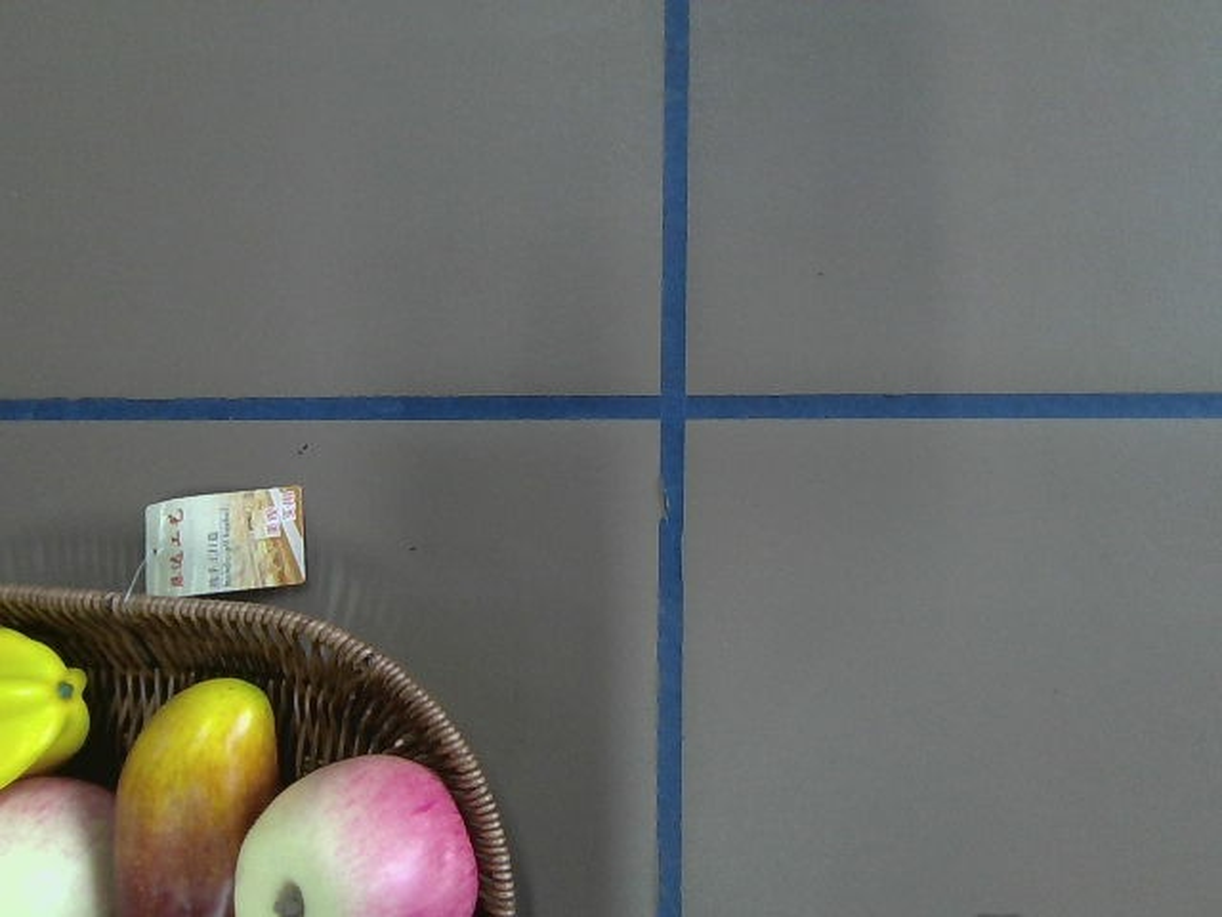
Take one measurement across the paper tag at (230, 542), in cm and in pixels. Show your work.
Physical span ≈ 7.0 cm
Edge pixels: (146, 551), (304, 535)
Span in pixels = √((304 - 146)² + (551 - 535)²) = 159 px
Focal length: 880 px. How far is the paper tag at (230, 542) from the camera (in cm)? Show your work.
Distance from the camera = focal length × physical span / span in pixels = 880 × 7.0 / 159 = 38.7 cm
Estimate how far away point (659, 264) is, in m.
0.37
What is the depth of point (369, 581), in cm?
37.6
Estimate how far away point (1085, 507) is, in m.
0.35
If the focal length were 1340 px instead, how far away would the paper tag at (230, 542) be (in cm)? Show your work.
Distance from the camera = focal length × physical span / span in pixels = 1340 × 7.0 / 159 = 59.0 cm
